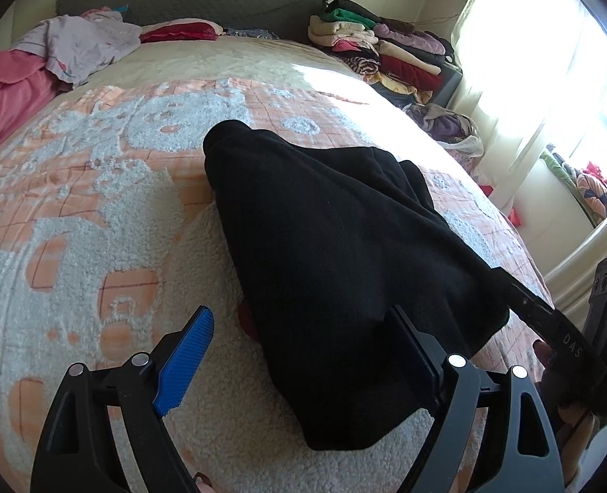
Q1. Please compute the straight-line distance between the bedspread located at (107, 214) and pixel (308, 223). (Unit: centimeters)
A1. Straight line: 17.5 cm.

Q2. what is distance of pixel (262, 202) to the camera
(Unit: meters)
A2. The depth is 0.150 m.

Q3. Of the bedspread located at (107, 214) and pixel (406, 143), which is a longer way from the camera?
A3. I think pixel (406, 143).

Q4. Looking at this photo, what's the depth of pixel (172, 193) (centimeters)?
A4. Approximately 20.1 cm.

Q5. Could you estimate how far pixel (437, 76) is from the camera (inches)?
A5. About 49.2 in.

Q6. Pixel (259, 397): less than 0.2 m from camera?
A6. yes

